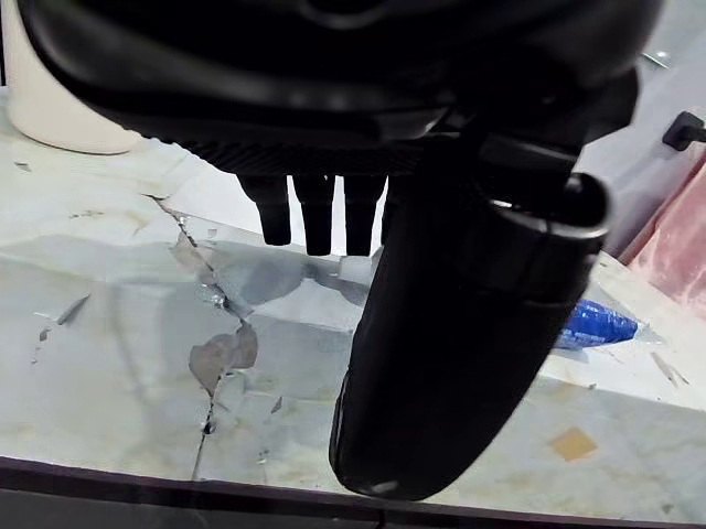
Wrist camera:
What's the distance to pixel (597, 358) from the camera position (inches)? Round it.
9 in

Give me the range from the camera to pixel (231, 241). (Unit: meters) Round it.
0.20 m

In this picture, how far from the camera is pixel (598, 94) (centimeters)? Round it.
4 cm

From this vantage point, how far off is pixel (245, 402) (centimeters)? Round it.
18 cm

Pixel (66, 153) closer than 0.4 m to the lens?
Yes

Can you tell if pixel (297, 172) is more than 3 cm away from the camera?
Yes

